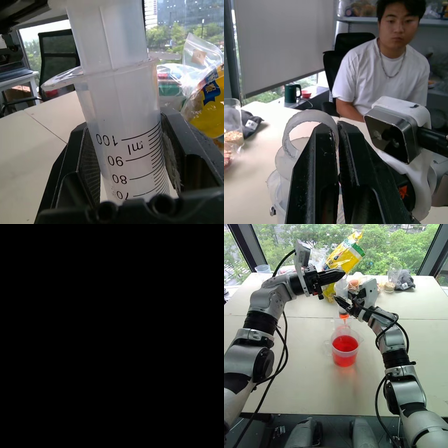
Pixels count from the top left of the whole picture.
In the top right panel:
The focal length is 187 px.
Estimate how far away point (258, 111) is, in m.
0.67
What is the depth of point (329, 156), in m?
0.07
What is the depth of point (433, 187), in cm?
15.9
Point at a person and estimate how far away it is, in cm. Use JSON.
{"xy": [386, 71], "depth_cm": 91.3}
